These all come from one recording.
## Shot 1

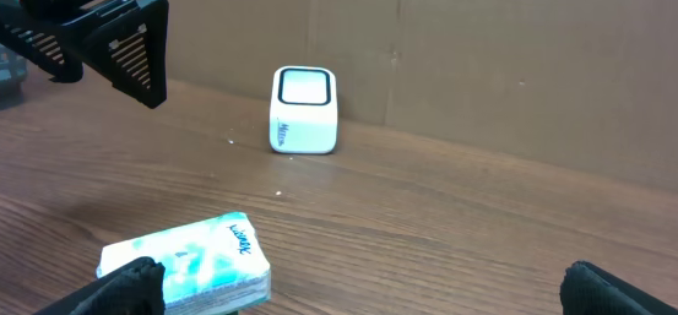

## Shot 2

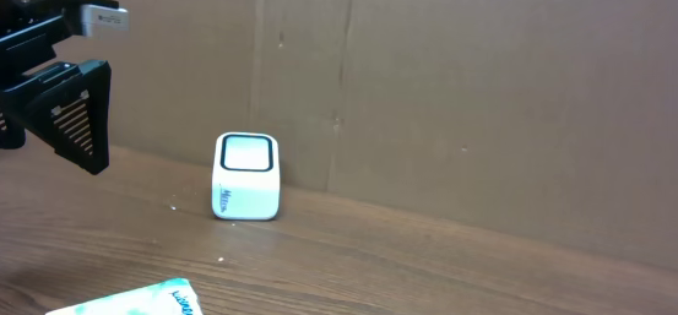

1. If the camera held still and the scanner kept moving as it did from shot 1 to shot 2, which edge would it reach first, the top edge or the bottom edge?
the bottom edge
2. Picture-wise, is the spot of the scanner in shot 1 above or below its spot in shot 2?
above
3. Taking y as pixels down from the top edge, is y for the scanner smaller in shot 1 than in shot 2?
yes
